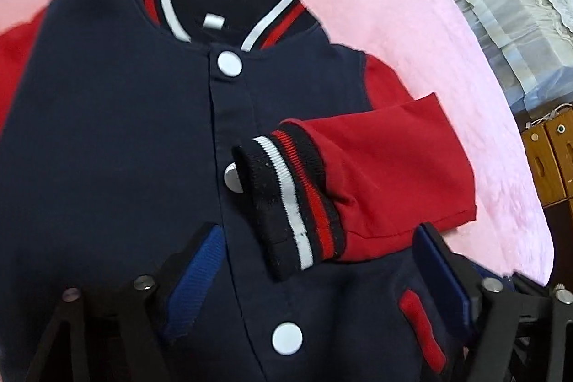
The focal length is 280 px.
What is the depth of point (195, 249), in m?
0.085
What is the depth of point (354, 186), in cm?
15.9
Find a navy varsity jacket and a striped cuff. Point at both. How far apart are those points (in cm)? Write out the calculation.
Navy varsity jacket: at (173, 104), depth ~ 13.0 cm
Striped cuff: at (279, 166), depth ~ 13.4 cm
Gap across the image ~ 6.4 cm
Depth gap = 13.4 - 13.0 = 0.4 cm
Total distance = sqrt(gap across the image**2 + depth gap**2) = sqrt(6.4**2 + 0.4**2) = 6.4 cm
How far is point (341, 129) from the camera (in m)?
0.180
